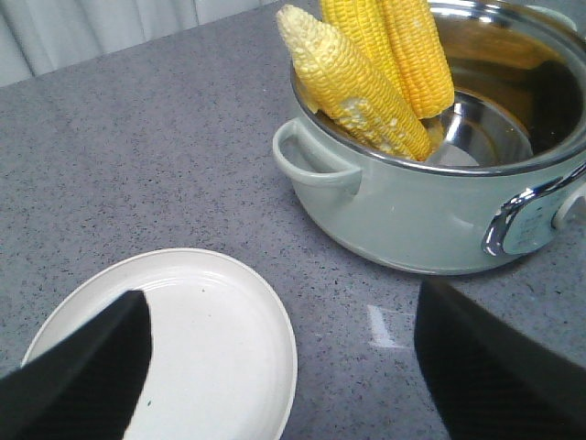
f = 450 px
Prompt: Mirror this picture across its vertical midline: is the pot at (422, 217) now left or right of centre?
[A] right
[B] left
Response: [B] left

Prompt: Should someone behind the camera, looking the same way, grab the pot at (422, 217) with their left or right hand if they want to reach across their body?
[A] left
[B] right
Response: [A] left

